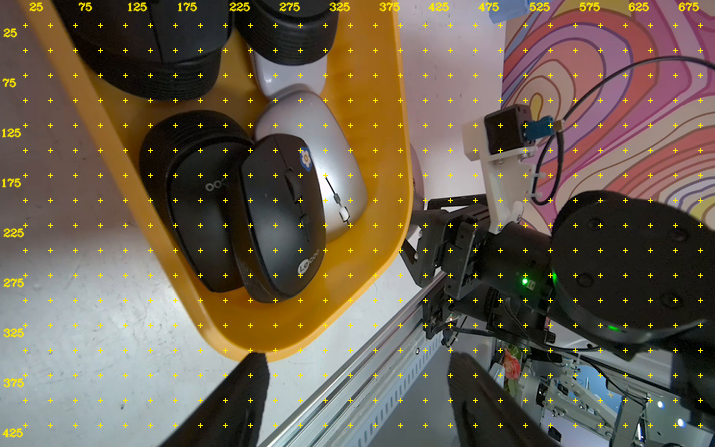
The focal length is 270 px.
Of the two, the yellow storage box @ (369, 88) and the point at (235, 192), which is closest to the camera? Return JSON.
{"value": "point at (235, 192)"}

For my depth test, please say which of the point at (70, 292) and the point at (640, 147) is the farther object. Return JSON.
{"value": "point at (640, 147)"}

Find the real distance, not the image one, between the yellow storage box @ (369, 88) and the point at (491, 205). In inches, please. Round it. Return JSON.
{"value_in": 5}

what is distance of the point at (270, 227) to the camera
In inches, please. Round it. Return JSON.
{"value_in": 5}

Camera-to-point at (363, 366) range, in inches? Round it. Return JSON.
{"value_in": 12}

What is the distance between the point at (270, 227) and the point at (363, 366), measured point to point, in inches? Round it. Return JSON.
{"value_in": 9}

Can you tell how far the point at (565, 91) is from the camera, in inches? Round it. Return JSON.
{"value_in": 21}

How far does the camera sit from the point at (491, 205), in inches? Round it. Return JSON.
{"value_in": 9}

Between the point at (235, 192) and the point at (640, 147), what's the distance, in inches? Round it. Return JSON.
{"value_in": 27}

